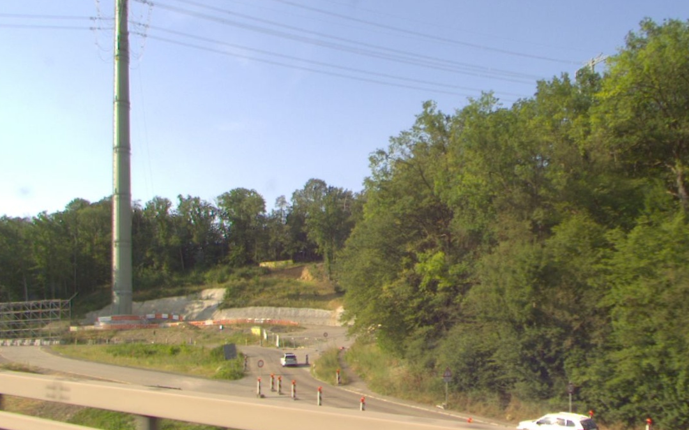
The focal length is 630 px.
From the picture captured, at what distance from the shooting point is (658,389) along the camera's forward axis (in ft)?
102

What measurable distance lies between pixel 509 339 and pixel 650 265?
10.1m

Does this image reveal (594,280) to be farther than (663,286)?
Yes

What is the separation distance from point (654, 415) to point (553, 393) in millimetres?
6952

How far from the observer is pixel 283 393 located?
52092 millimetres

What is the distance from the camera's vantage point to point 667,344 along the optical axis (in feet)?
98.9

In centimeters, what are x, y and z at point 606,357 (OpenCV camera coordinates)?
(1509, 782, 3414)

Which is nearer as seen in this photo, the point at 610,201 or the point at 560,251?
the point at 560,251

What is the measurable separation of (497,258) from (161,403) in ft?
91.6

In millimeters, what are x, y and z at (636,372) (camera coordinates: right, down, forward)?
(15838, 8175, 31941)

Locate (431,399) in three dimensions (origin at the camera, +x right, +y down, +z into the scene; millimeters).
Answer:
(6586, 13349, 45983)

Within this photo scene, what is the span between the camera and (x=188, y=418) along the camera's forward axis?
43.9 m

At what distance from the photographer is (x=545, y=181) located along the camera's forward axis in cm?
5058

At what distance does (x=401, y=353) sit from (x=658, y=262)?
33.1 meters

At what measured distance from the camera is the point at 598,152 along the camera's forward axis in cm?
5435

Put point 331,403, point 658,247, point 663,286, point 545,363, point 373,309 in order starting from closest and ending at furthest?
point 663,286 < point 658,247 < point 545,363 < point 331,403 < point 373,309

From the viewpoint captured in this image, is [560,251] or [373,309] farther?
[373,309]

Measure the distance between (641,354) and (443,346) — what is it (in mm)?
16034

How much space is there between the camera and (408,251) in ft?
182

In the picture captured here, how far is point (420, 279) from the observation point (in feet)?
207

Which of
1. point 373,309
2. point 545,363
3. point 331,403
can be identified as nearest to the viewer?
point 545,363

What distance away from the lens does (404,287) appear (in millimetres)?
55965

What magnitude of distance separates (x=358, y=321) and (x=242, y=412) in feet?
58.6
